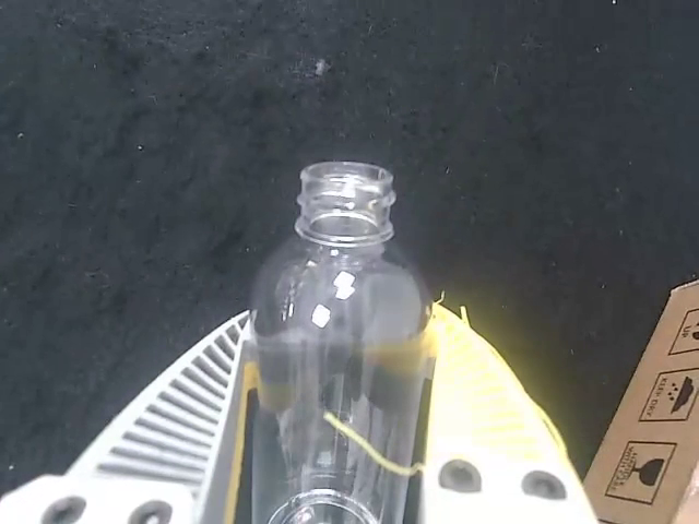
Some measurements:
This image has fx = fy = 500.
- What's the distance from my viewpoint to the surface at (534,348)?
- 20.8 cm
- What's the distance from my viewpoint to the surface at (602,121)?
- 25.3 cm
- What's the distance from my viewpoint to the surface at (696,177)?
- 24.9 cm
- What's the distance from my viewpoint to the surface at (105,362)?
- 18.3 cm
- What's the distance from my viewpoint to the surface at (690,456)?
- 15.3 cm
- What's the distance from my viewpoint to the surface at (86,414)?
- 17.6 cm
